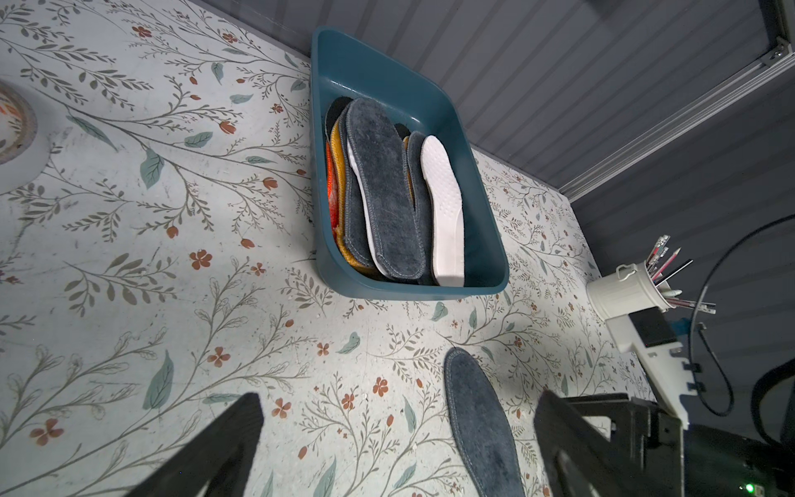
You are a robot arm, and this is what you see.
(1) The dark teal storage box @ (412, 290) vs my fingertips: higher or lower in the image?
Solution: The dark teal storage box @ (412, 290) is higher in the image.
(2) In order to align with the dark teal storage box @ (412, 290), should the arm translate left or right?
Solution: I'm going with right.
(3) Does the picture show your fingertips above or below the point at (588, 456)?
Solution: The fingertips appear above the point at (588, 456) in the picture.
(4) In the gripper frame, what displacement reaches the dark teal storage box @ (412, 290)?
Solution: The gripper should go 1.4 centimeters to the right, 5.7 centimeters down and 14.6 centimeters forward.
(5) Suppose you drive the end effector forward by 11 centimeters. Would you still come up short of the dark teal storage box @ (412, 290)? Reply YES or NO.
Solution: YES.
